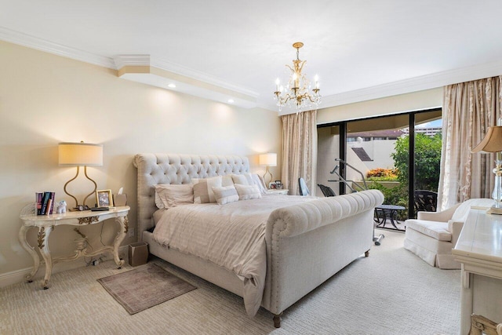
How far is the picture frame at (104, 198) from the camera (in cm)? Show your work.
Edges: (104, 189), (104, 207)
Actual size: about 21.8 cm
Size in the image = 207 - 189 = 18 px
Focal length: about 250 px
Distance from the camera = focal length * actual size / size in the image = 250 * 21.8 / 18 = 302.8 cm
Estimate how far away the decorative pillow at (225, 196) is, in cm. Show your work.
Edges: (214, 197), (236, 191)
Actual size: about 32.0 cm
Size in the image = sqrt((236 - 214)^2 + (197 - 191)^2) = 23 px
Distance from the camera = focal length * actual size / size in the image = 250 * 32.0 / 23 = 347.8 cm
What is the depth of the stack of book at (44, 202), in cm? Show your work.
Edges: (45, 191), (45, 215)
Actual size: about 24.9 cm
Size in the image = 215 - 191 = 24 px
Distance from the camera = focal length * actual size / size in the image = 250 * 24.9 / 24 = 259.4 cm
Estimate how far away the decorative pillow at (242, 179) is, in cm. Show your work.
Edges: (232, 178), (252, 179)
Actual size: about 32.0 cm
Size in the image = sqrt((252 - 232)^2 + (179 - 178)^2) = 20 px
Distance from the camera = focal length * actual size / size in the image = 250 * 32.0 / 20 = 400.0 cm
